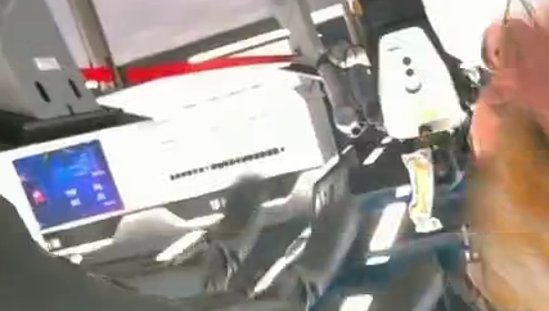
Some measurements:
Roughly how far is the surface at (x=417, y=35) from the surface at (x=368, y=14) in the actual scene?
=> 0.22 metres
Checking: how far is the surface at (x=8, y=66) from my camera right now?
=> 1.33 metres
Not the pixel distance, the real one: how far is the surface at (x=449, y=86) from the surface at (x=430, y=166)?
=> 0.30 metres
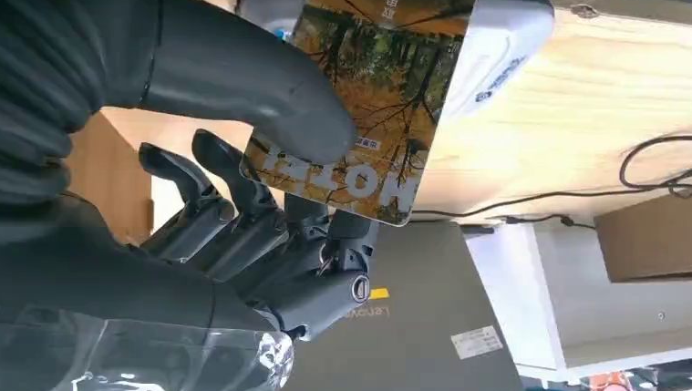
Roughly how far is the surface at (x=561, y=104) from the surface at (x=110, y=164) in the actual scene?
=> 0.30 metres
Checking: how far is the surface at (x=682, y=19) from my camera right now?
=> 0.20 metres
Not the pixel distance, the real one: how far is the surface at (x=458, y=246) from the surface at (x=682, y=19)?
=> 0.40 metres
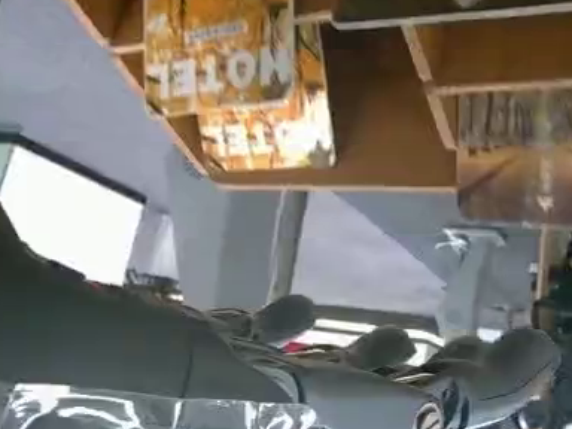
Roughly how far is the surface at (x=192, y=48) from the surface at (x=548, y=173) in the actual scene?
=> 0.11 metres
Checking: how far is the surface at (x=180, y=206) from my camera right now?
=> 1.54 metres
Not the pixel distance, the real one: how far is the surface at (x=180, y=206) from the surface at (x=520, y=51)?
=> 1.41 metres
